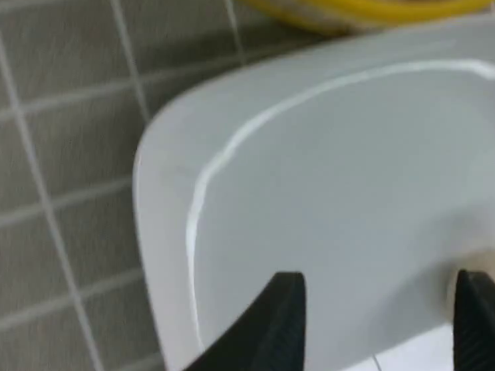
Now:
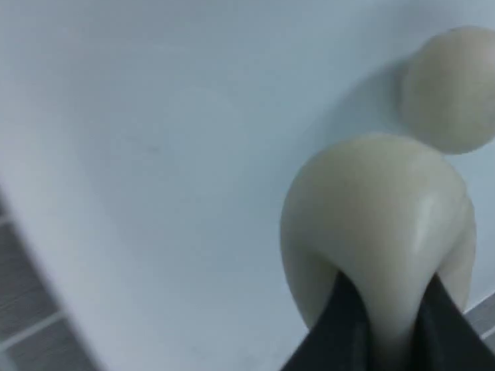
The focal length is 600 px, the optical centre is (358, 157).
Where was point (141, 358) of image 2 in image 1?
out of view
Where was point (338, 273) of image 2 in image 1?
on the gripper
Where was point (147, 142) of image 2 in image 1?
hidden
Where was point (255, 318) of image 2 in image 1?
out of view
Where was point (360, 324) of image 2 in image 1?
on the gripper
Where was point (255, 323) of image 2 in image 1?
out of view
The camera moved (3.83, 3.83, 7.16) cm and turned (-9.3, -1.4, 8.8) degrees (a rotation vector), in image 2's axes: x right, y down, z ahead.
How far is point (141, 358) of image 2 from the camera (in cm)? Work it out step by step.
Match in image 1: out of view, so can't triangulate
Depth by eye ≈ 21.0 cm
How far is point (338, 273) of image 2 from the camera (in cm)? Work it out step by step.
Match in image 1: it moves with the camera, so can't triangulate
Depth by eye ≈ 10.9 cm
